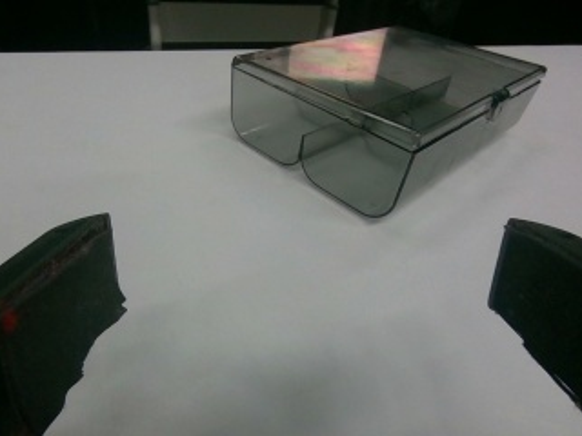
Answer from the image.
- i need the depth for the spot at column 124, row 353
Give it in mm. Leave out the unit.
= 131
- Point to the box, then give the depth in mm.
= column 386, row 117, 181 mm
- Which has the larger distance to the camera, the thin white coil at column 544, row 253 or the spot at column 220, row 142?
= No thin white coil in view.
